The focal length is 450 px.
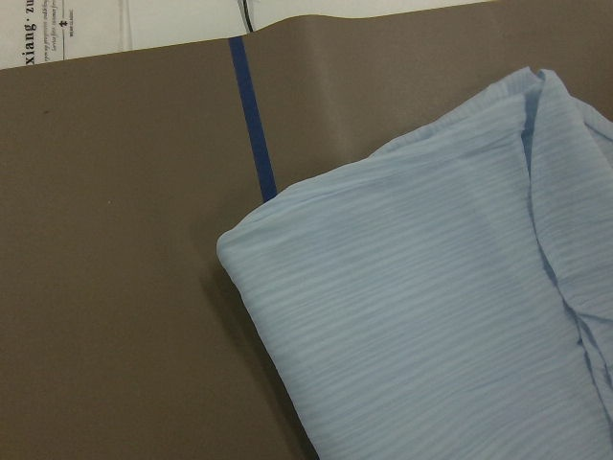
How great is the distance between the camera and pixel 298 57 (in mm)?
327

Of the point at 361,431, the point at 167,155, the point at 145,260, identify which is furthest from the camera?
the point at 167,155

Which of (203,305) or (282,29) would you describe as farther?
(282,29)

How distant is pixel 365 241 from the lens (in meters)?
0.29

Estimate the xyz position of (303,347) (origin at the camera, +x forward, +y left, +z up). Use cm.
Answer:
(26.6, 0.2, -6.8)

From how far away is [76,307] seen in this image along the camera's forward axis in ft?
0.87

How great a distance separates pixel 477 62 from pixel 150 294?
0.29m

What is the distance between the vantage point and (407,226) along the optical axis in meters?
0.29

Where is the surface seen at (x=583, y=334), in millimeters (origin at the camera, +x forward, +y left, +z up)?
(282, -175, -65)

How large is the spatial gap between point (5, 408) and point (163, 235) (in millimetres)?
129

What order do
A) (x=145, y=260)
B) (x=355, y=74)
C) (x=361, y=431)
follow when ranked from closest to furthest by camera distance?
1. (x=361, y=431)
2. (x=145, y=260)
3. (x=355, y=74)

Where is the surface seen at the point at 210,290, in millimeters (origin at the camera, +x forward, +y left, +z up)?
(275, 60, -36)

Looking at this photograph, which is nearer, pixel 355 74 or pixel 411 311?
pixel 411 311

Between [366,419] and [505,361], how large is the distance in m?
0.09

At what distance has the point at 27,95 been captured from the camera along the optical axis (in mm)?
303

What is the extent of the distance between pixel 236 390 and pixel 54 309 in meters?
0.12

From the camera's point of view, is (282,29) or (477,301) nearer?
(477,301)

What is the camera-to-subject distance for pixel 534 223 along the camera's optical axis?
0.30 metres

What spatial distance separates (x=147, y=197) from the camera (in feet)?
0.95

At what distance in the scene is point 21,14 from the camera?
426 mm

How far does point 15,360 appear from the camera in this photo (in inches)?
10.03

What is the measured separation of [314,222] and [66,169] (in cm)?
16.6

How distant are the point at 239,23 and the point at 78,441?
38.2 cm
